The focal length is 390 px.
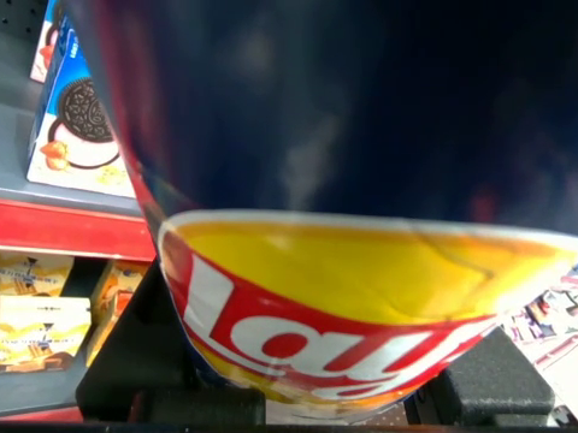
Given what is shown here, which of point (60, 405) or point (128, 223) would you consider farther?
point (60, 405)

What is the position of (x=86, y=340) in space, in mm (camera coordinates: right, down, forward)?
(-333, 204, 620)

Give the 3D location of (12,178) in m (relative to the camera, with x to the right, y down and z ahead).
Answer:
(-0.224, -0.031, 0.302)

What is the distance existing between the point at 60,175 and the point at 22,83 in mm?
168

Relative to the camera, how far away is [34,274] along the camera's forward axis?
22.46 inches

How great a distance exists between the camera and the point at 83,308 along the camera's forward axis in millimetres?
537

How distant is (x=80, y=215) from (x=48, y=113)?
84 mm

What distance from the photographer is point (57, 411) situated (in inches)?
21.96

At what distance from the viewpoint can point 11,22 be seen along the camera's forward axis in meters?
0.438

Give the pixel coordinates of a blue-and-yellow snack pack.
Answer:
(364, 283)

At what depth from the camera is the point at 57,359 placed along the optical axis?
0.568 m

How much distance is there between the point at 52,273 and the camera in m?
0.575

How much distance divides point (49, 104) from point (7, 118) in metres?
0.114

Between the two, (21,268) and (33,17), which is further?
(21,268)

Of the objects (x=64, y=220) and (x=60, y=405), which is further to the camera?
(x=60, y=405)

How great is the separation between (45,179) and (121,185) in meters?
0.059

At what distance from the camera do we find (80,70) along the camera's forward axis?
26.6cm

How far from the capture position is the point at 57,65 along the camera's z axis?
0.268 metres
